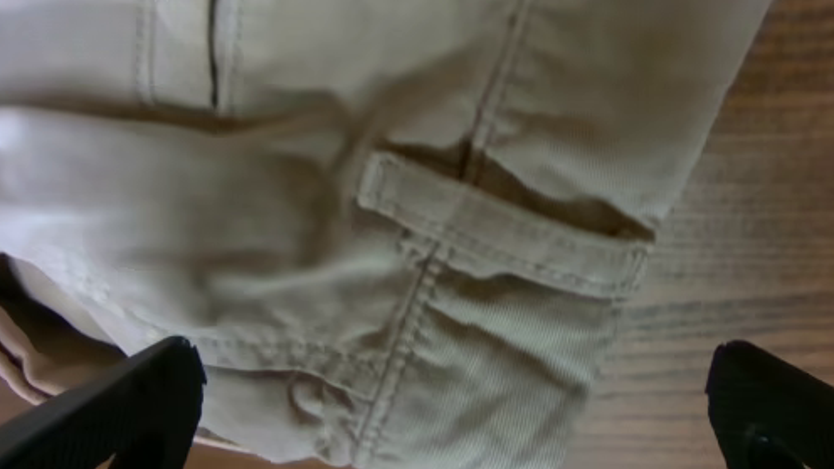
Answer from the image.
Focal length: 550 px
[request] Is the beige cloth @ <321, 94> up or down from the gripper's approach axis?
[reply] It's up.
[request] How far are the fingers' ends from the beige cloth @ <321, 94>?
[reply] 0.055 m away.
